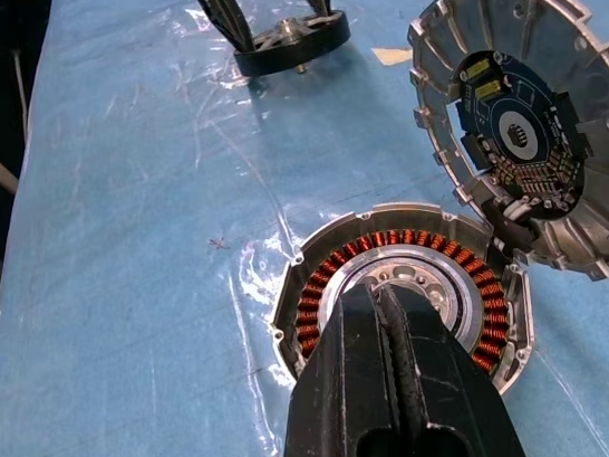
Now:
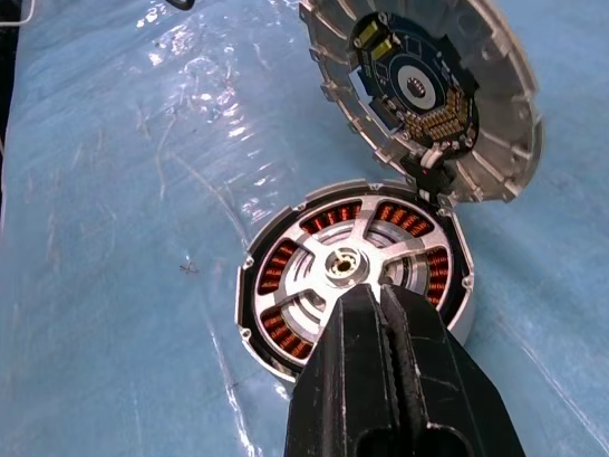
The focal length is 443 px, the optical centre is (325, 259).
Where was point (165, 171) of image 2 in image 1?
[203, 139]
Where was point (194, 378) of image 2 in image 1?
[217, 356]
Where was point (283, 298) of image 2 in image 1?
moved
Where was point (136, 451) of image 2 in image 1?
[150, 422]
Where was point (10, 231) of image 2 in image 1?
[33, 174]
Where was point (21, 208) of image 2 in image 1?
[47, 152]
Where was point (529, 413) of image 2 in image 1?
[558, 447]
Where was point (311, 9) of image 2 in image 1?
moved
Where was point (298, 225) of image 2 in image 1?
moved
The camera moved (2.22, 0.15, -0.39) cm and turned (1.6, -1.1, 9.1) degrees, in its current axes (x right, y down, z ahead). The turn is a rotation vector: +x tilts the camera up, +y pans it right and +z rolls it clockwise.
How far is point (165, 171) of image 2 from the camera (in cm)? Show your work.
Match in image 1: (203, 139)
Lens distortion: small
With the camera's turn undone = (203, 139) rotated by (-1.6, 1.1, -9.1) degrees = (197, 173)
Disparity in x = 197 − 165 = 32 px
Pixels from centre = 197 − 325 = -128 px
Depth = (focal length × move right − pixels from centre × move ahead) / disparity = (443 × 2.22 − (-128) × (-0.39)) / 32 = (983.46 − 49.92) / 32 = 933.54 / 32 = 29.2 cm
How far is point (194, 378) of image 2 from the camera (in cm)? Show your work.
Match in image 1: (217, 356)
Lens distortion: small
With the camera's turn undone = (217, 356) rotated by (-1.6, 1.1, -9.1) degrees = (243, 384)
Disparity in x = 243 − 194 = 49 px
Pixels from centre = 243 − 325 = -82 px
Depth = (focal length × move right − pixels from centre × move ahead) / disparity = (443 × 2.22 − (-82) × (-0.39)) / 49 = (983.46 − 31.98) / 49 = 951.48 / 49 = 19.4 cm
